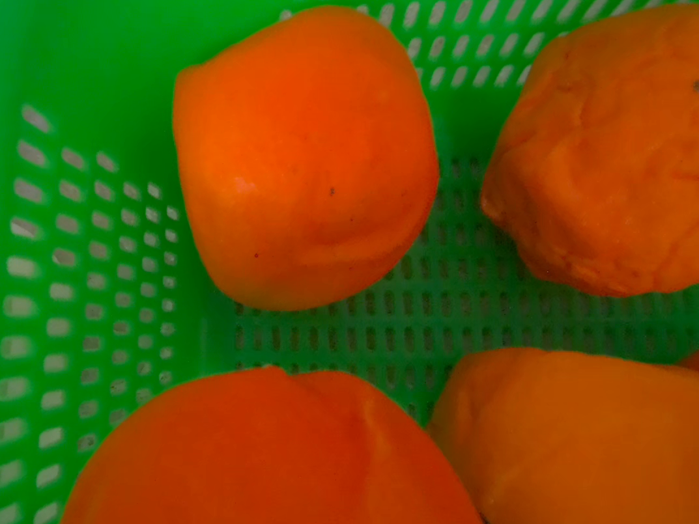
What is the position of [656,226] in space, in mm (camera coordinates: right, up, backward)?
(67, 8, -113)

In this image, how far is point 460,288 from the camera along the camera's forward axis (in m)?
0.168

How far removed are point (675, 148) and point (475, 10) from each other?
6.1cm

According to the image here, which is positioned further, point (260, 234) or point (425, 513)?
point (260, 234)

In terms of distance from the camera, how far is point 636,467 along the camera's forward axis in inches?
3.94

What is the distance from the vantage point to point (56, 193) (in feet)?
0.287

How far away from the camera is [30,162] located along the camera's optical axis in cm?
8.2

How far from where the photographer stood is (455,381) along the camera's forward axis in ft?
0.393

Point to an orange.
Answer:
(270,502)

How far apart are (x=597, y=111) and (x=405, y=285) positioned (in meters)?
0.076

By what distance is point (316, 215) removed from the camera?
102mm

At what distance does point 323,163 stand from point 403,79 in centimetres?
2.9

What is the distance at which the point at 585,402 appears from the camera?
10.5 cm

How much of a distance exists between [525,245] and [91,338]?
125 millimetres

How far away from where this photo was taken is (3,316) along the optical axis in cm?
7.4

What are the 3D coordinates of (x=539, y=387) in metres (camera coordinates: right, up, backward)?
(0.040, -0.026, -0.107)

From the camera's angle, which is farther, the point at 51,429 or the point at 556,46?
the point at 556,46

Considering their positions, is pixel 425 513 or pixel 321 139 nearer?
pixel 425 513
